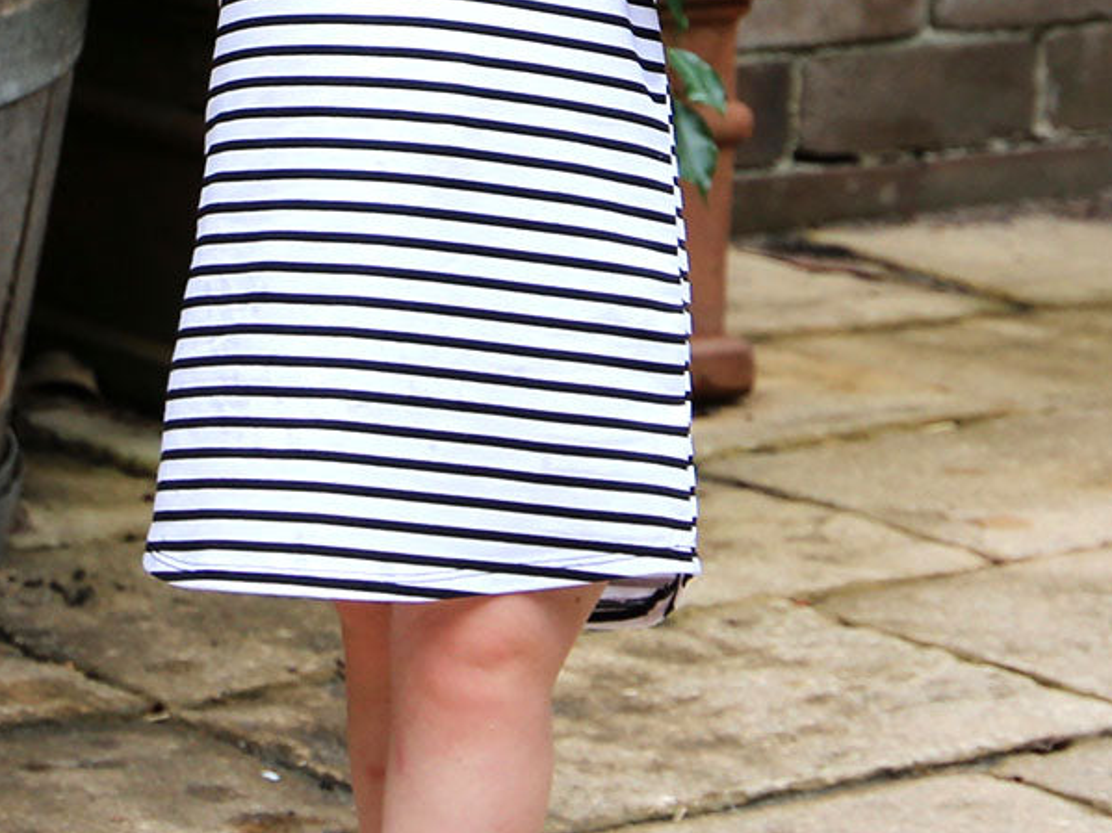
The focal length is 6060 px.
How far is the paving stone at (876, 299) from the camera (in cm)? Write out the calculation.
Opposite edges: (729, 303), (992, 303)
True size ≈ 36.5 cm
Size in the image = 992 − 729 = 263 px
Depth = focal length × true size / size in the image = 6060 × 36.5 / 263 = 841.0 cm
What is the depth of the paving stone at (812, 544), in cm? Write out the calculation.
Opposite edges: (699, 512), (981, 563)
True size ≈ 29.8 cm
Size in the image = √((981 − 699)² + (563 − 512)²) = 287 px
Depth = focal length × true size / size in the image = 6060 × 29.8 / 287 = 629.2 cm
